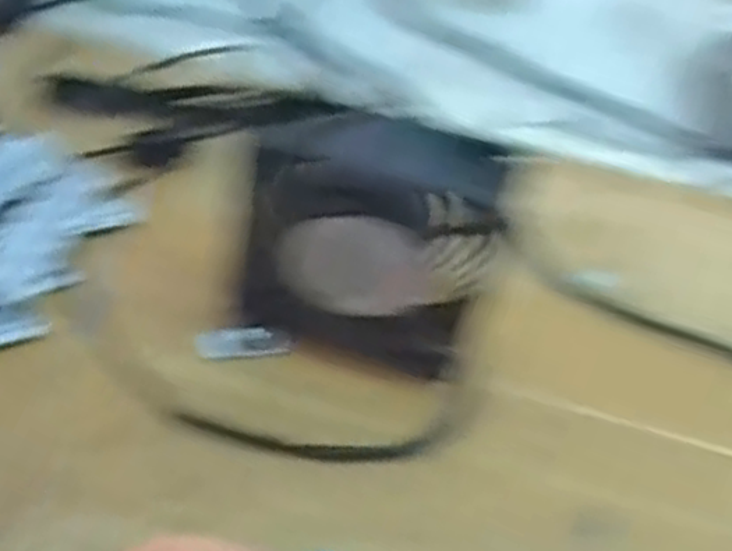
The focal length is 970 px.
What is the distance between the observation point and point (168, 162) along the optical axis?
0.542 metres

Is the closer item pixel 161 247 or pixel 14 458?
pixel 14 458

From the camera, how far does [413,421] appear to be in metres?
0.458

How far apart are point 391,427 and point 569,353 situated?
0.421ft

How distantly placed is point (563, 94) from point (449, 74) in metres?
0.076

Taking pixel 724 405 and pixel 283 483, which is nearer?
pixel 283 483

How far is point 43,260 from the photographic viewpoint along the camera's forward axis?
1.557 feet

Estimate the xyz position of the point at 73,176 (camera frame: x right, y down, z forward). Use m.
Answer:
(-0.160, -0.054, 0.517)

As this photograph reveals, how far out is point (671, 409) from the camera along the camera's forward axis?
20.95 inches

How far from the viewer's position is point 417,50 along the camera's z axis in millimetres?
658

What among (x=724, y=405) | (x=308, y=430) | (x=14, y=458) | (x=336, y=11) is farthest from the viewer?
(x=336, y=11)

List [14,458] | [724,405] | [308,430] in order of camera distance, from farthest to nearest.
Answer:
[724,405] > [308,430] > [14,458]

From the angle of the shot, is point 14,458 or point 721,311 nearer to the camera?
point 14,458

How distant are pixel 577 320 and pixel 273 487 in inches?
7.85

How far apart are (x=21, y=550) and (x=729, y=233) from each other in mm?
402

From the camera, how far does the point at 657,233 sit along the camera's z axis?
55.1 cm

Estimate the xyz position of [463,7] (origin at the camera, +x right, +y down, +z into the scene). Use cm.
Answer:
(6.4, -18.2, 69.2)

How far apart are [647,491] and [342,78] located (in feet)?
1.027

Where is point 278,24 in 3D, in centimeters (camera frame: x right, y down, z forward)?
(-5.9, -16.5, 65.2)

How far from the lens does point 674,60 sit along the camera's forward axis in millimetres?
683

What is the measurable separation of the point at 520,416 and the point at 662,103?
29.7 centimetres

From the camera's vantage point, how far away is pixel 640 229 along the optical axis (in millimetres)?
551

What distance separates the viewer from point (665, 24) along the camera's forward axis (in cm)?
70.5
